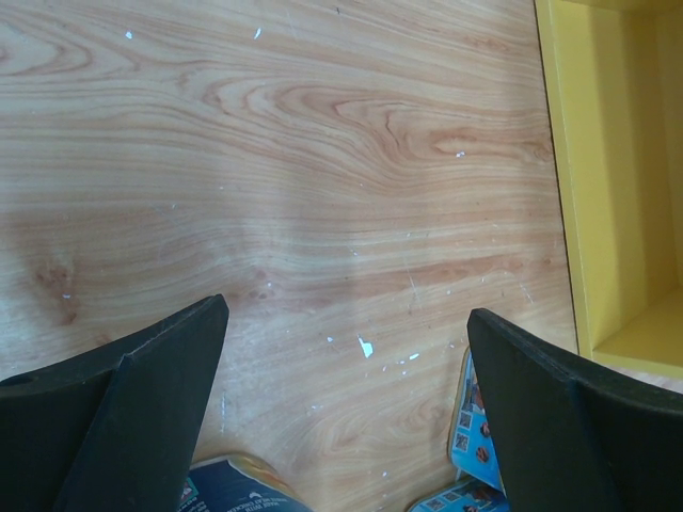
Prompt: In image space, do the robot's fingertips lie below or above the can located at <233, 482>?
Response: above

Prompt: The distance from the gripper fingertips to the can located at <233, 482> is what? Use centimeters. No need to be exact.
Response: 10

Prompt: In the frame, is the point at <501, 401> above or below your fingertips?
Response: below

